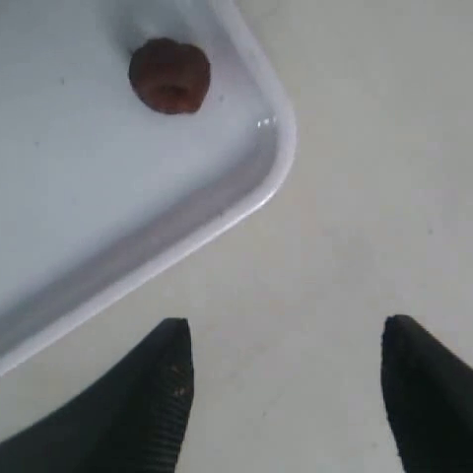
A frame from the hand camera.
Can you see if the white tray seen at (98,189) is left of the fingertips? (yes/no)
yes
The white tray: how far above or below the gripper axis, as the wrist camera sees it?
up: 0.7 inches
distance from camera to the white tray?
7.4 inches
